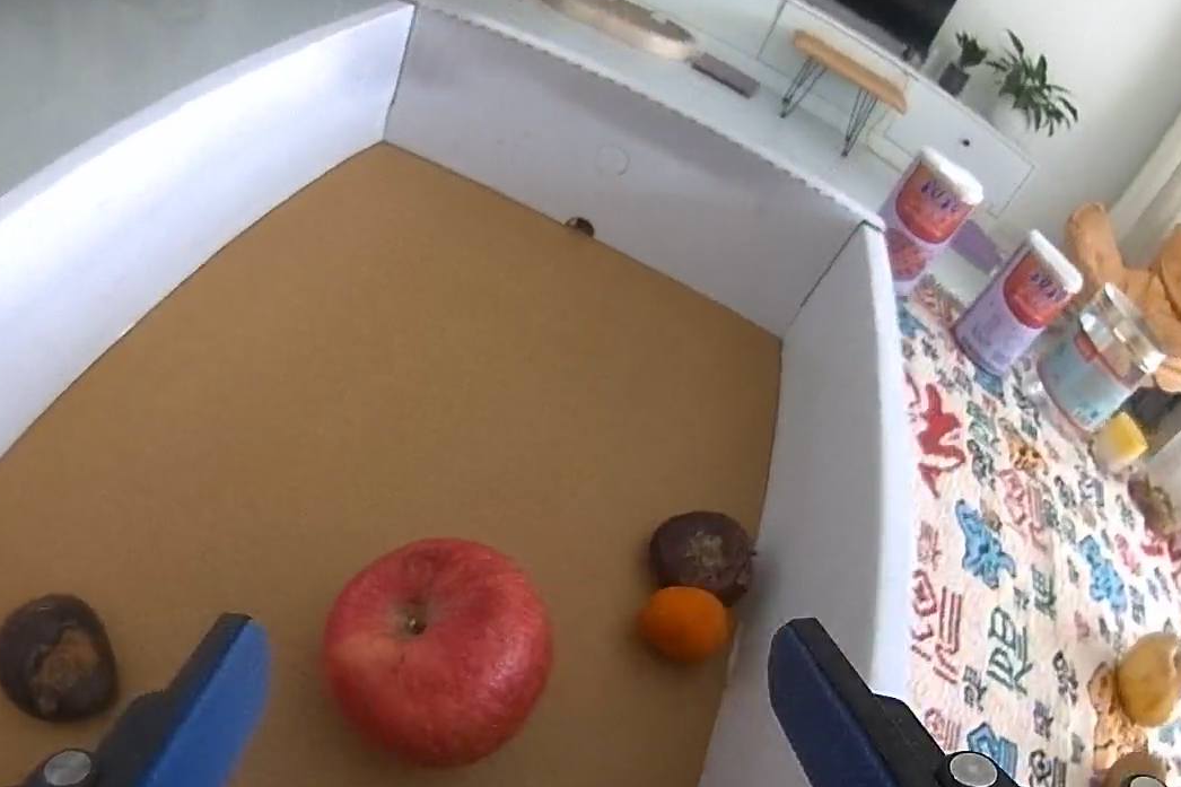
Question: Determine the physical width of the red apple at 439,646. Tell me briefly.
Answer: The width of the red apple at 439,646 is 0.063 m.

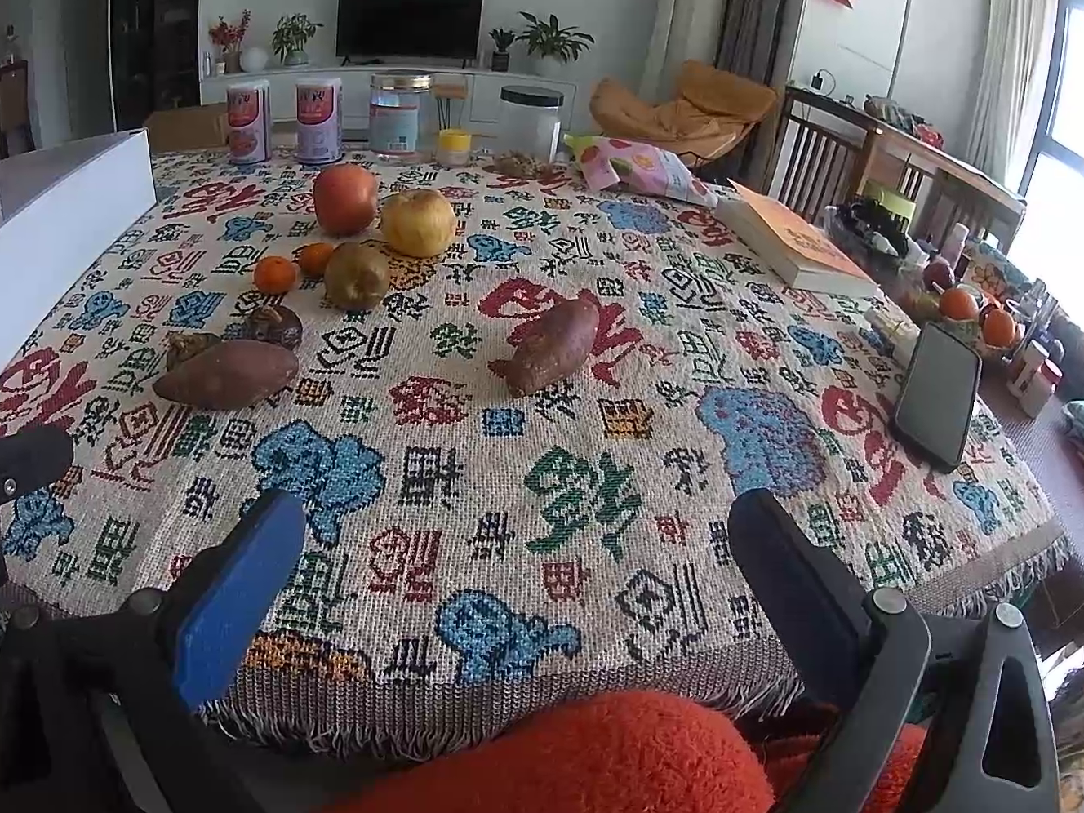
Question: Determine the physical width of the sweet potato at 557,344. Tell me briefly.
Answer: The width of the sweet potato at 557,344 is 0.040 m.

